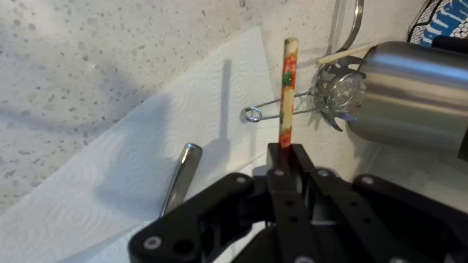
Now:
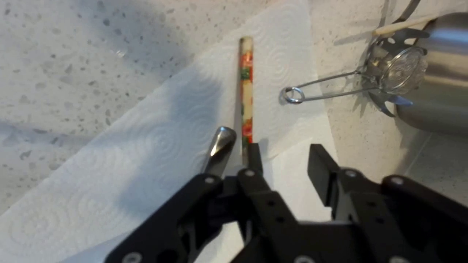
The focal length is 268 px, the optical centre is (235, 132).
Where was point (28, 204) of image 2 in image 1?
[10, 218]
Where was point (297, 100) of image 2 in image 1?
[255, 119]
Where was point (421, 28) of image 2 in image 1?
[363, 55]
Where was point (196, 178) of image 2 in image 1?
on the gripper
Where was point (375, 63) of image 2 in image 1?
[324, 85]
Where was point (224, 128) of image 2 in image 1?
[191, 144]
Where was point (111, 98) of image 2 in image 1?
[89, 122]
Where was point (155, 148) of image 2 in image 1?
[128, 164]
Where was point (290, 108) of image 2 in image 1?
[250, 125]
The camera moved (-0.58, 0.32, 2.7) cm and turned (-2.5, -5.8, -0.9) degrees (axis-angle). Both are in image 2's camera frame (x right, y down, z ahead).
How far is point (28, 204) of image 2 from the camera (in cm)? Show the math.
In image 1: (10, 218)
Lens distortion: small
Without the rotation = (10, 218) rotated by (2.5, 5.8, 0.9) degrees = (54, 196)
Disparity in x = 54 - 28 = 26 px
Pixels from centre = 54 - 235 = -181 px
Depth = (focal length · move right - pixels from centre · move ahead) / disparity = (268 · (-0.58) - (-181) · 2.7) / 26 = (-155.44 - (-488.7)) / 26 = 333.26 / 26 = 12.8 cm
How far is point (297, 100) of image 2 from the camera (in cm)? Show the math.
In image 1: (255, 119)
Lens distortion: small
Without the rotation = (255, 119) rotated by (2.5, 5.8, 0.9) degrees = (283, 108)
Disparity in x = 283 - 297 = -14 px
Pixels from centre = 283 - 235 = 48 px
Depth = (focal length · move right - pixels from centre · move ahead) / disparity = (268 · (-0.58) - 48 · 2.7) / (-14) = (-155.44 - 129.6) / (-14) = -285.04 / (-14) = 20.4 cm
